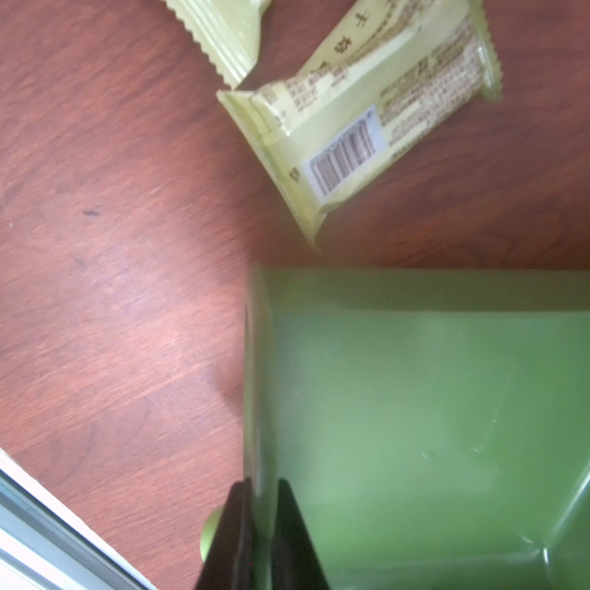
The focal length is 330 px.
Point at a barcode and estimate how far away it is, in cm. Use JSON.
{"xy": [359, 142], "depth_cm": 10.6}
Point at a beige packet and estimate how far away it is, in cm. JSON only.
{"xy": [405, 60], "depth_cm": 9.6}
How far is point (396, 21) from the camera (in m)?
0.096
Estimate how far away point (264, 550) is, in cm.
7.1
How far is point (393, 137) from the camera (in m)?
0.108
